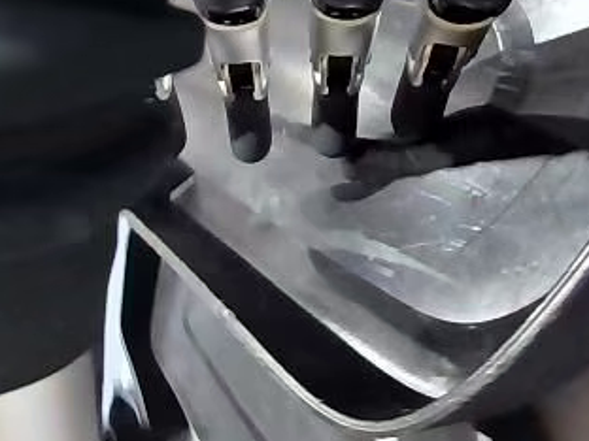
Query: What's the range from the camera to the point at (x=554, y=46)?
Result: 14.1 cm
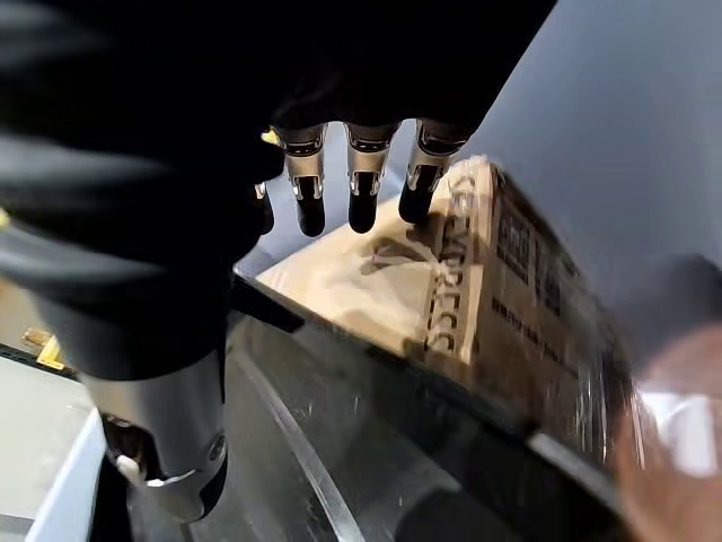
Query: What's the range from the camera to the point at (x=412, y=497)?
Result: 14.6 cm
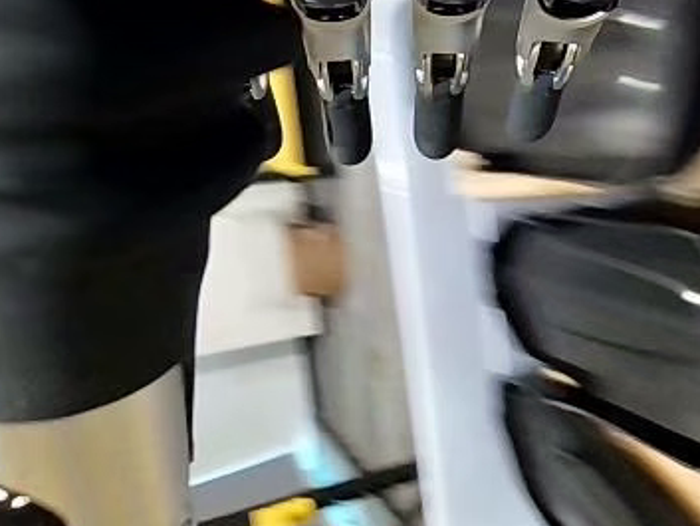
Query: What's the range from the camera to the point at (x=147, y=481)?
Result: 8.3 cm
